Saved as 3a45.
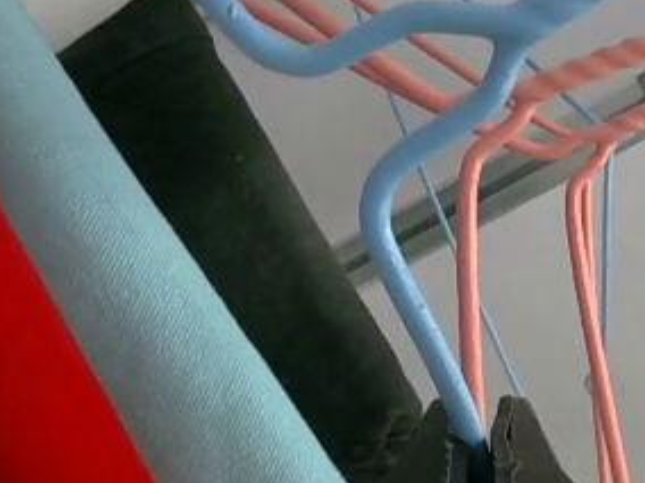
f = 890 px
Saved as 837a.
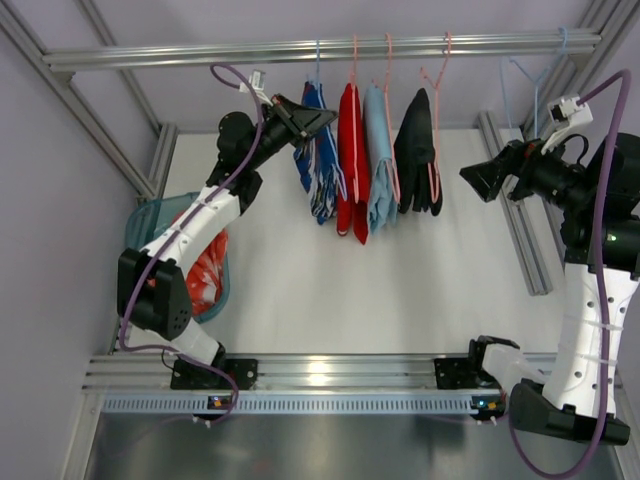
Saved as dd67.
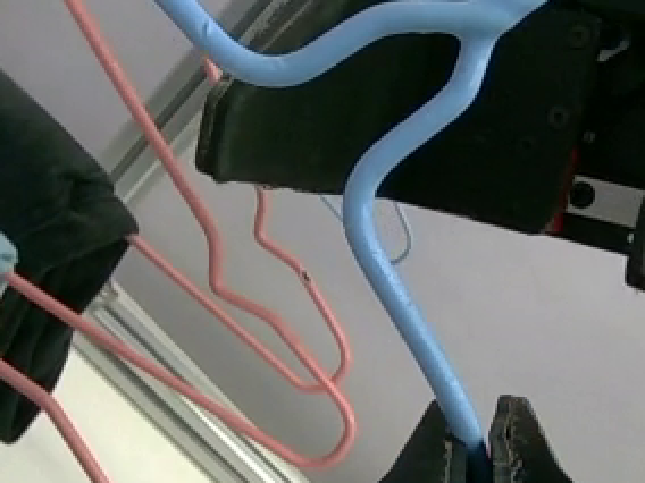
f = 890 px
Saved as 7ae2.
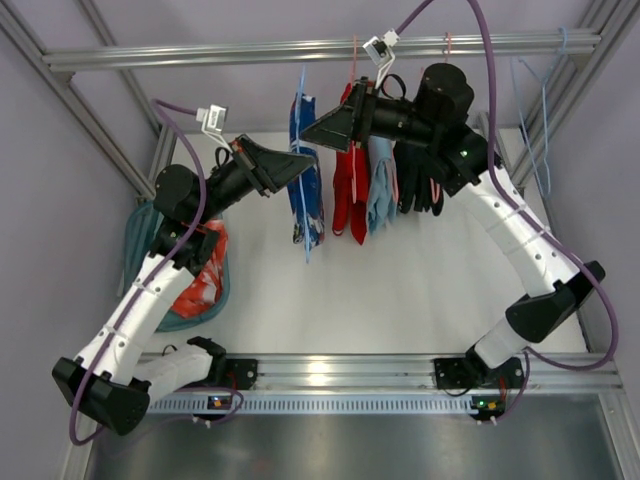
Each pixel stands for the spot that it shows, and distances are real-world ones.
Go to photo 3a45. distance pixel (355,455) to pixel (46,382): 15.2 centimetres
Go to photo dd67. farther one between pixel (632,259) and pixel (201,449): Pixel (201,449)
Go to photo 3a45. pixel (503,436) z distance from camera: 11.6 centimetres
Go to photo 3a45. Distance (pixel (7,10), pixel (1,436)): 13.9 centimetres
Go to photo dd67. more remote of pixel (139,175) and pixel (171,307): Pixel (171,307)
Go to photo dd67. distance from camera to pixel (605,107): 20.3 centimetres
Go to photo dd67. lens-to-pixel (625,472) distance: 80.6 centimetres
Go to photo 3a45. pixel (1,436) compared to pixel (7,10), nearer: Pixel (1,436)
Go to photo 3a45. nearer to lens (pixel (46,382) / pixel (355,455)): Pixel (46,382)
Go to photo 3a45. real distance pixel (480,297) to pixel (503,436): 67.0 centimetres
